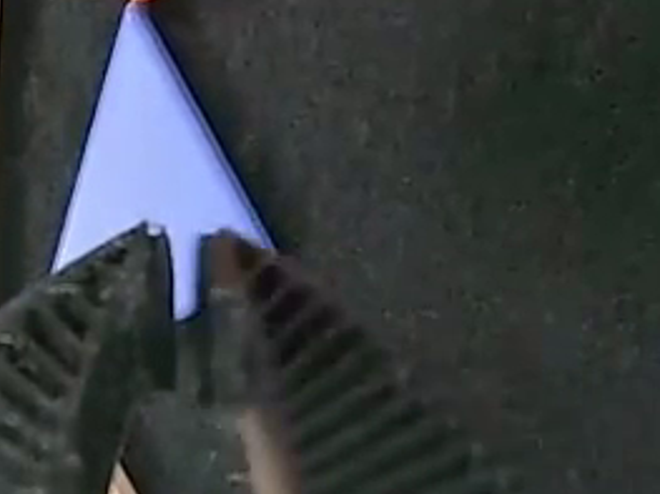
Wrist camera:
Prompt: Compute the depth of the blue triangle @ <149, 156> in camera coordinates. Use mm. Just the number.
Response: 191

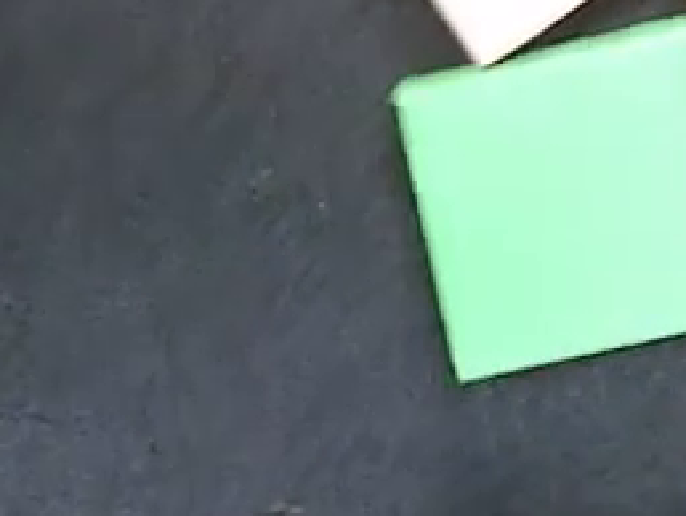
Prompt: Compute the depth of pixel <450, 504> in camera coordinates. Use mm. Just the number.
Response: 168

